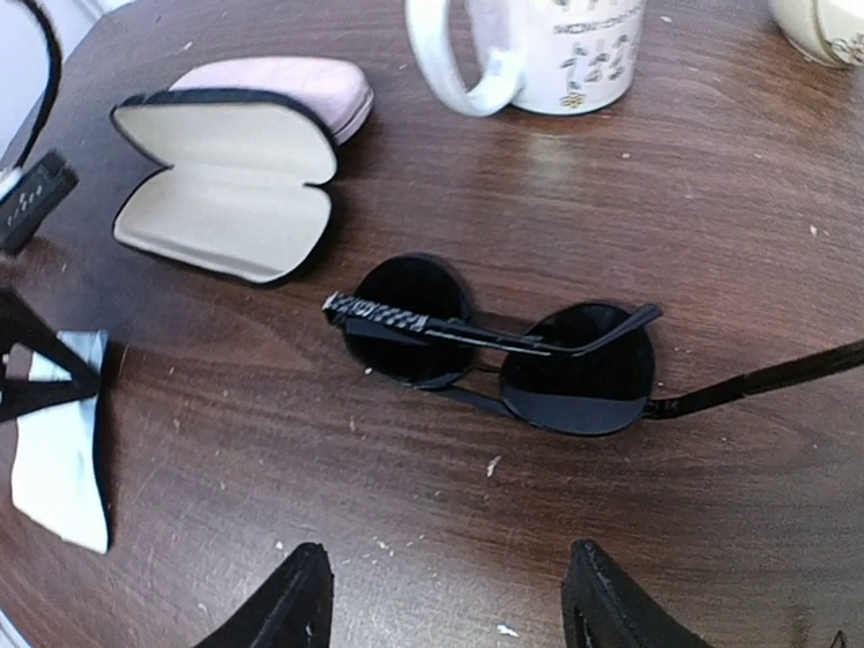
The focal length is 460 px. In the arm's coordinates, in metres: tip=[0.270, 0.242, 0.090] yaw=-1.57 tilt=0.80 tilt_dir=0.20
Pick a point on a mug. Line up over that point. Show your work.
Mug: pixel (554, 56)
Where the gripper would land: (488, 532)
Offset right in the image ≈ 0.048 m
Offset up in the image ≈ 0.193 m
Image right, in the arm's axes = (cos(yaw), sin(yaw)) = (cos(-1.57), sin(-1.57)) = (0.001, -1.000)
Image up, in the arm's axes = (-sin(yaw), cos(yaw)) = (1.000, 0.001)
Move = offset right × image right + offset up × image up = 0.048 × (0.001, -1.000) + 0.193 × (1.000, 0.001) = (0.193, -0.048) m
Goal = tip + move = (0.270, 0.242) + (0.193, -0.048) = (0.463, 0.194) m
Length of the move = √(0.193² + (-0.048)²) = 0.199 m
Already lined up (within 0.02 m)? 0.199 ≥ 0.02, so no
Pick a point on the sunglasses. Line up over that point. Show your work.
Sunglasses: pixel (493, 344)
Where the gripper would land: (488, 532)
Offset right in the image ≈ 0.007 m
Offset up in the image ≈ 0.071 m
Image right, in the arm's axes = (cos(yaw), sin(yaw)) = (cos(-1.57), sin(-1.57)) = (0.001, -1.000)
Image up, in the arm's axes = (-sin(yaw), cos(yaw)) = (1.000, 0.001)
Move = offset right × image right + offset up × image up = 0.007 × (0.001, -1.000) + 0.071 × (1.000, 0.001) = (0.071, -0.007) m
Goal = tip + move = (0.270, 0.242) + (0.071, -0.007) = (0.341, 0.235) m
Length of the move = √(0.071² + (-0.007)²) = 0.071 m
Already lined up (within 0.02 m)? 0.071 ≥ 0.02, so no
